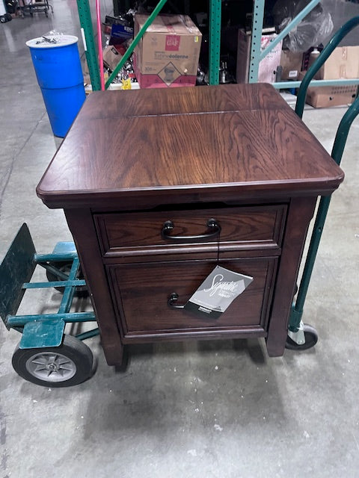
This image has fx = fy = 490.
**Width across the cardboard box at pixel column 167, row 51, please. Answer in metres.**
0.467 metres.

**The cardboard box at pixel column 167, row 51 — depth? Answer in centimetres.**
304.9 centimetres.

